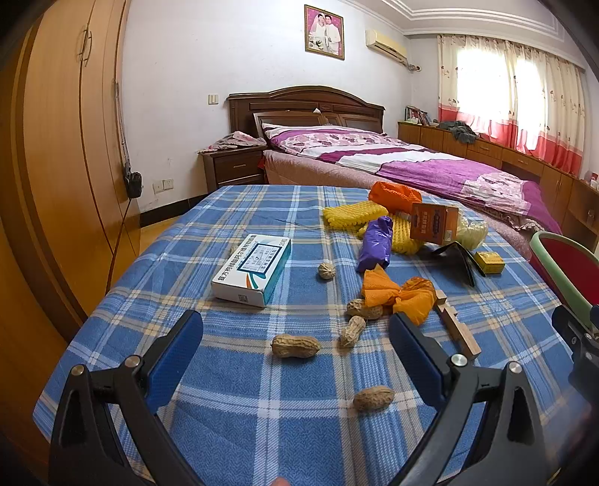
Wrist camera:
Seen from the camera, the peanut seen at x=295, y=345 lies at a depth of 14.0 cm.
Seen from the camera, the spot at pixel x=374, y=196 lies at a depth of 33.3 cm.
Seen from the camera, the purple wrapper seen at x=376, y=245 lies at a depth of 22.6 cm.
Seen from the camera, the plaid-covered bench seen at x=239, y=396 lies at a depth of 11.8 cm.
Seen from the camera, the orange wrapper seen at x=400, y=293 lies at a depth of 17.2 cm.
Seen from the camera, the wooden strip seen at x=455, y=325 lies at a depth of 14.7 cm.
